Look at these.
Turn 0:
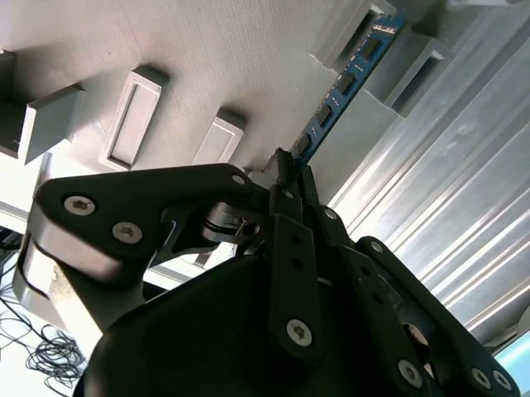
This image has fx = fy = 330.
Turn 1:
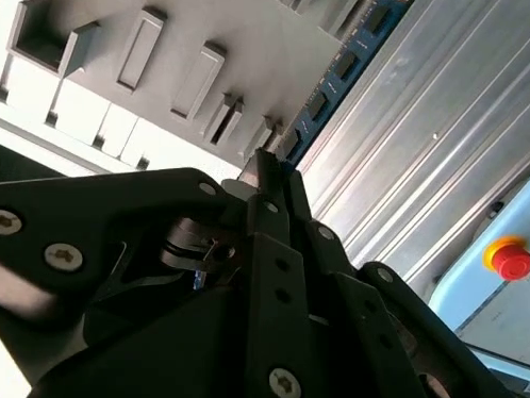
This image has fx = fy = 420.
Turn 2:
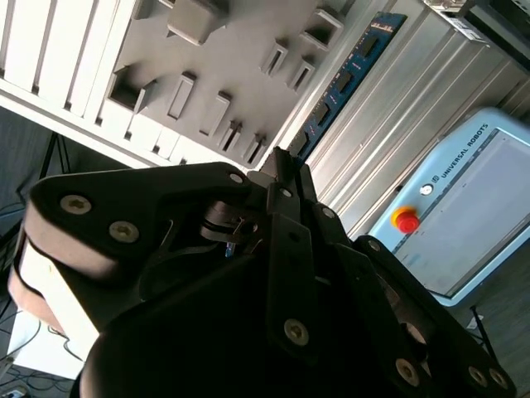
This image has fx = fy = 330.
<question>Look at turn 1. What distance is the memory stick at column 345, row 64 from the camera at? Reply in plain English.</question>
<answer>It's 154 mm away.</answer>
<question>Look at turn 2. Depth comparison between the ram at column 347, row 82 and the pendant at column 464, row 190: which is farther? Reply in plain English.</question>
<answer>The pendant is more distant.</answer>
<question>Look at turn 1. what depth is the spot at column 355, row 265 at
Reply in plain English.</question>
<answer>It's 419 mm away.</answer>
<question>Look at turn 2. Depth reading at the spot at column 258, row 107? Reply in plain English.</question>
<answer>The camera is 410 mm from the spot at column 258, row 107.</answer>
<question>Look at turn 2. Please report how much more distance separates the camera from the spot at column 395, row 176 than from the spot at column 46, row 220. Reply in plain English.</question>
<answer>Around 398 mm deeper.</answer>
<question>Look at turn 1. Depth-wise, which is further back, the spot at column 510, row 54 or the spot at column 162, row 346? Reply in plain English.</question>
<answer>That's the spot at column 510, row 54.</answer>
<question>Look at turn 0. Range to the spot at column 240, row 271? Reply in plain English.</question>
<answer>Around 84 mm.</answer>
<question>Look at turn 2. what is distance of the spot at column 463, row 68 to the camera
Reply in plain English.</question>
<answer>Around 393 mm.</answer>
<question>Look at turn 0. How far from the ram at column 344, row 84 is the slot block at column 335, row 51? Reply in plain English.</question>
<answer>Around 15 mm, point to point.</answer>
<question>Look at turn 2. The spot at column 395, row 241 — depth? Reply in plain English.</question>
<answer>Close to 478 mm.</answer>
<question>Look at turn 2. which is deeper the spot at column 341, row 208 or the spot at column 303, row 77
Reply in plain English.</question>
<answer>The spot at column 341, row 208 is further away.</answer>
